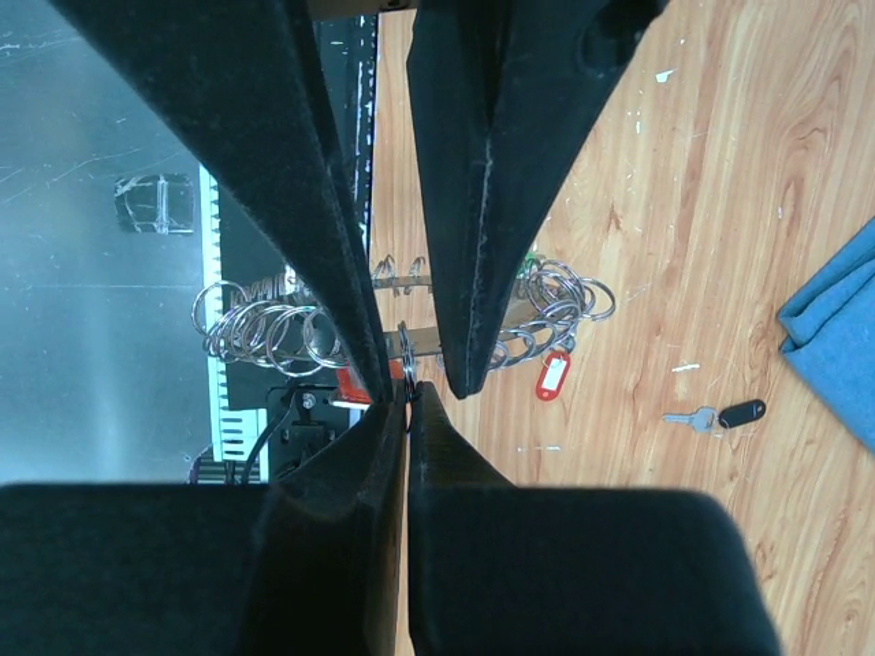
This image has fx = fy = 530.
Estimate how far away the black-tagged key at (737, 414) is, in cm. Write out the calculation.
Real size ≈ 5.0 cm
Edge pixels: (718, 421), (766, 406)
Apparent size = √((766 - 718)² + (421 - 406)²) = 50 px
Distance from the camera = focal length × real size / apparent size = 530 × 5.0 / 50 = 53.0 cm
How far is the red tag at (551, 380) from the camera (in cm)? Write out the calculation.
Real size ≈ 4.8 cm
Edge pixels: (544, 401), (562, 352)
Apparent size = √((562 - 544)² + (401 - 352)²) = 52 px
Distance from the camera = focal length × real size / apparent size = 530 × 4.8 / 52 = 48.9 cm
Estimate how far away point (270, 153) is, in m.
0.060
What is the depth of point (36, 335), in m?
0.429
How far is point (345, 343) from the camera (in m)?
0.094
